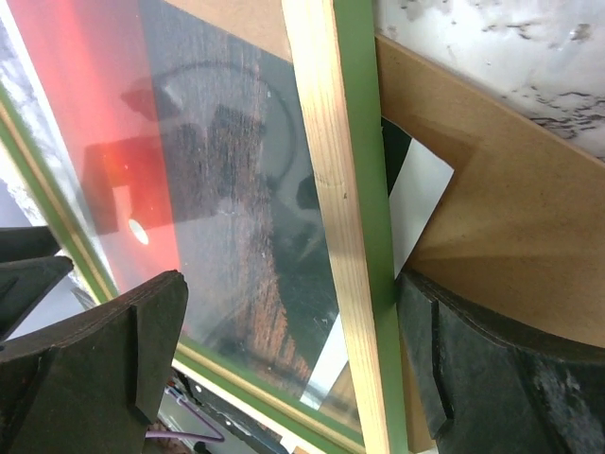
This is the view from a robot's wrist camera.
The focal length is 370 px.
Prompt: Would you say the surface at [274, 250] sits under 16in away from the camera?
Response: Yes

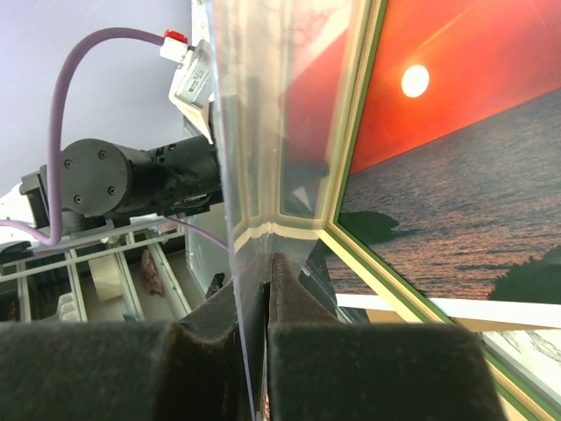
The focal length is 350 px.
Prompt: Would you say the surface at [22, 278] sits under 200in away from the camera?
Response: Yes

